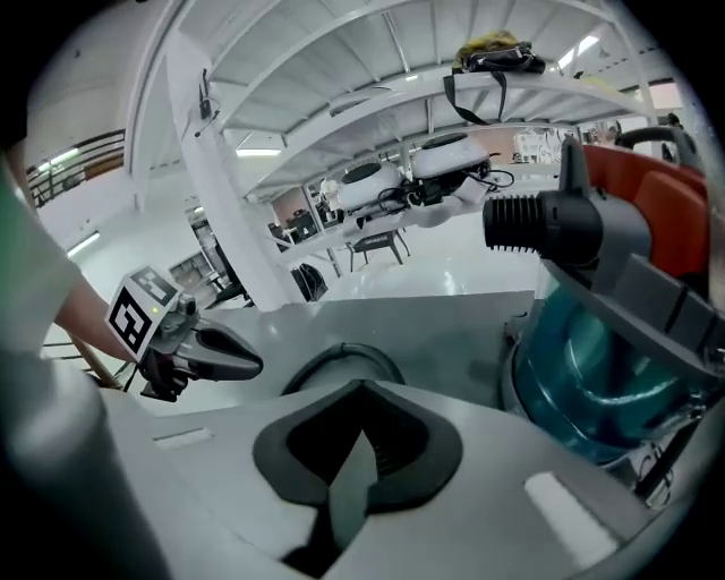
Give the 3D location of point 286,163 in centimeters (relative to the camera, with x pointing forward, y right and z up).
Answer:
(58.7, -33.0, 55.8)

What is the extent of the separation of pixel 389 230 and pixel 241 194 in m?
0.825

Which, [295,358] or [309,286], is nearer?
[295,358]

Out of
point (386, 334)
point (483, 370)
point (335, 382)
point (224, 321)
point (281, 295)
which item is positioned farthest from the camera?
point (224, 321)

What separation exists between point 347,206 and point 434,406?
70.2 centimetres

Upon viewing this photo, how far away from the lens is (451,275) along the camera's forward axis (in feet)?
3.067

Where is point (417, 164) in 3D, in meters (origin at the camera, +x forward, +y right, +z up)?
(0.530, 0.200, 0.483)

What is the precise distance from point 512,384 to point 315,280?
1.419 metres

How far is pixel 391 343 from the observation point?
0.524 metres

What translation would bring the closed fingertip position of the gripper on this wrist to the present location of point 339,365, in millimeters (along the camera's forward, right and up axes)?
(392, -67, -164)

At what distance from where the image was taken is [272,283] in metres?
0.976

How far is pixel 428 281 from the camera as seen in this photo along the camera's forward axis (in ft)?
3.154

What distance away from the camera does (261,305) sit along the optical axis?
41.01 inches

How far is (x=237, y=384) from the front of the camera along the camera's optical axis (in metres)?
0.548

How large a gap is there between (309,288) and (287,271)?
0.356m

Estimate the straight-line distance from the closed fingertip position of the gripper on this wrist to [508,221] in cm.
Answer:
17.1

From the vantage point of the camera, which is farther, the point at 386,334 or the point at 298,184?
the point at 298,184

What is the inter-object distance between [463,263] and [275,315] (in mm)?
1235

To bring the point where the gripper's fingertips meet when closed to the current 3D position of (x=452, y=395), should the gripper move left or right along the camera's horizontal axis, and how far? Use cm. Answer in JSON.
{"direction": "right", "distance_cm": 20.7}

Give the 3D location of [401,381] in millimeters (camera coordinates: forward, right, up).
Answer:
(353, 84, -193)

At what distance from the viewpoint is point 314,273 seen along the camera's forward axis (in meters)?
1.441

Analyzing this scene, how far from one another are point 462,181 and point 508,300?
42.9 cm

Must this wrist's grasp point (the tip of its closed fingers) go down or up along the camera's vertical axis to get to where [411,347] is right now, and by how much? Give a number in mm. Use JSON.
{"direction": "down", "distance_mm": 104}

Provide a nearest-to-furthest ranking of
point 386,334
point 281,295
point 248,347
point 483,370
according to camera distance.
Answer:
1. point 248,347
2. point 483,370
3. point 386,334
4. point 281,295

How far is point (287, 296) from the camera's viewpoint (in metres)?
1.048

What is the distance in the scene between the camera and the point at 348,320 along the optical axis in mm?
704
